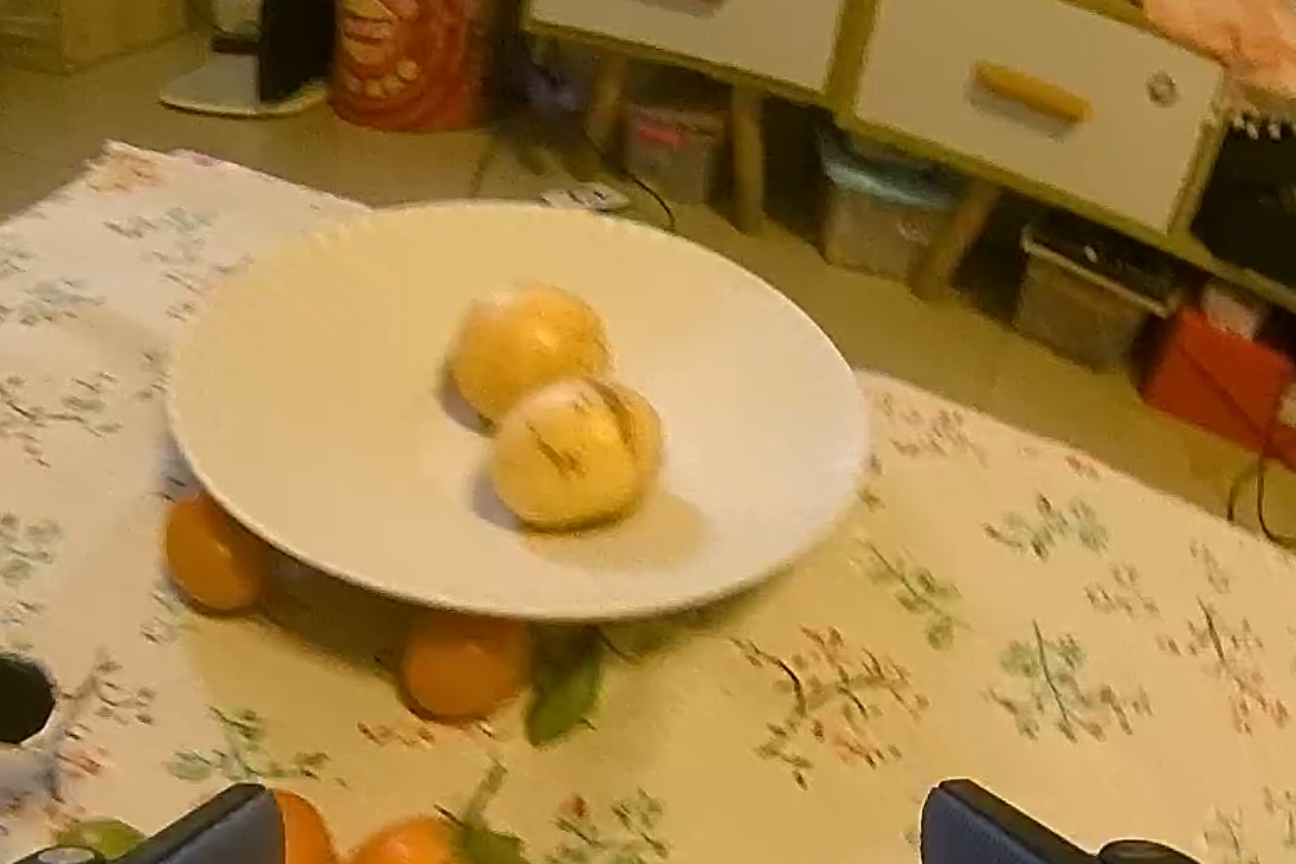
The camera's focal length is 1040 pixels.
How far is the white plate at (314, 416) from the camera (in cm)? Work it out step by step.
True span ≈ 20.4 cm
Opposite edges: (175, 360), (864, 461)
Span in the image = √((864 − 175)² + (461 − 360)²) = 696 px
Distance = focal length × true span ÷ span in the image = 1040 × 20.4 ÷ 696 = 30.5 cm
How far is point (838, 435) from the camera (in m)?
0.30
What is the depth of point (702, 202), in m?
1.21
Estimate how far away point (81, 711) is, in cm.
24.2
